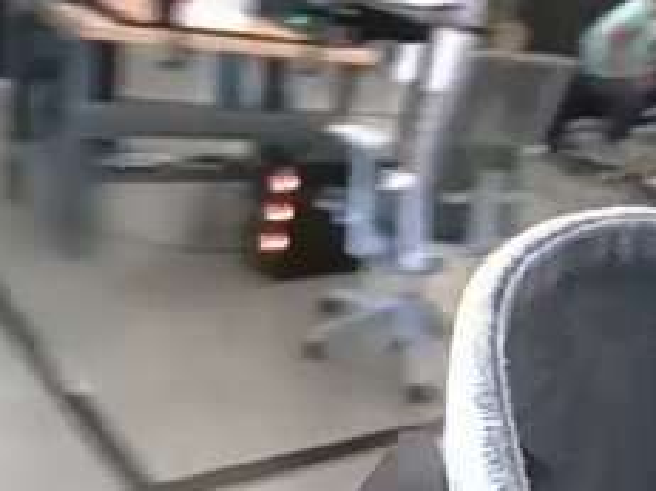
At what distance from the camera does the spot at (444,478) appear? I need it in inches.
3.6 in
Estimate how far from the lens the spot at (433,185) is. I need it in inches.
103.3 in
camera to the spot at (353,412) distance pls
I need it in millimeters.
2717 mm
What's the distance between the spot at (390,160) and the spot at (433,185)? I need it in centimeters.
22.9 cm
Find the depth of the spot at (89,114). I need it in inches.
137.1 in
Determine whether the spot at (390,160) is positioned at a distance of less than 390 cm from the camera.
yes
